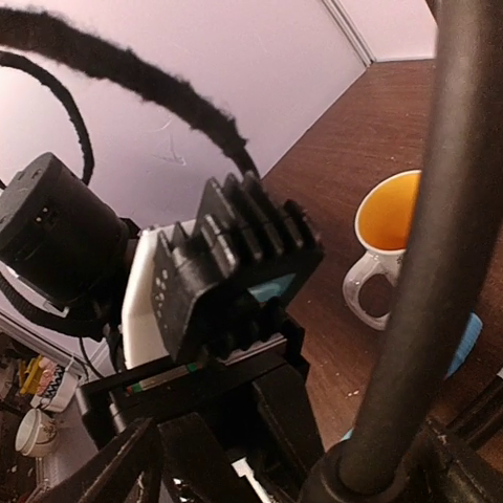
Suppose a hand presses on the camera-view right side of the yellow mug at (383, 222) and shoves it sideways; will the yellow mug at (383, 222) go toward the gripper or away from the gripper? Toward the gripper
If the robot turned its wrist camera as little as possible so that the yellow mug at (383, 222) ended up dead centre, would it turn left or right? Right
